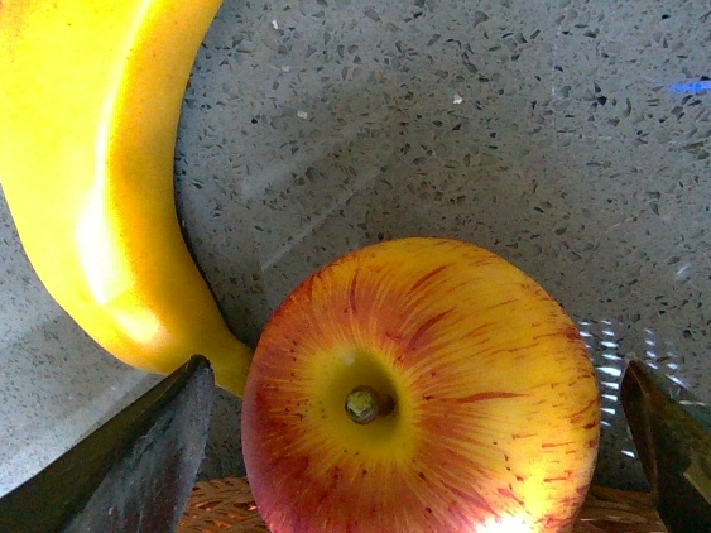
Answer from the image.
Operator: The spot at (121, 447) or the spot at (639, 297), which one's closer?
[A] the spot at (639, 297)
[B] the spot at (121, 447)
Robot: [B]
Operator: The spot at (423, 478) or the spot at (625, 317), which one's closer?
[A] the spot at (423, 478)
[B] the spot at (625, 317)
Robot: [A]
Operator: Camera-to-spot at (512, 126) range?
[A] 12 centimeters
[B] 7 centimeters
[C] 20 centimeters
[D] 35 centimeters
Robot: [A]
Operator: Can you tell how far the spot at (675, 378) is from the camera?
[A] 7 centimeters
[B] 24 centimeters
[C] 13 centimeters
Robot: [C]
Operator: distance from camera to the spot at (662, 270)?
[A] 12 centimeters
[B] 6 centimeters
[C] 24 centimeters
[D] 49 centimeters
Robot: [A]
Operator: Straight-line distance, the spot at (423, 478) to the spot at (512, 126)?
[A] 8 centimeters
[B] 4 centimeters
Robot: [A]
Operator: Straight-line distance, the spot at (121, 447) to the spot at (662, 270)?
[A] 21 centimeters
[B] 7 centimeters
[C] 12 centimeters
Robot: [C]
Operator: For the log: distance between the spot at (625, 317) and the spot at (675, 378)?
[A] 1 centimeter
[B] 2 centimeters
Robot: [B]
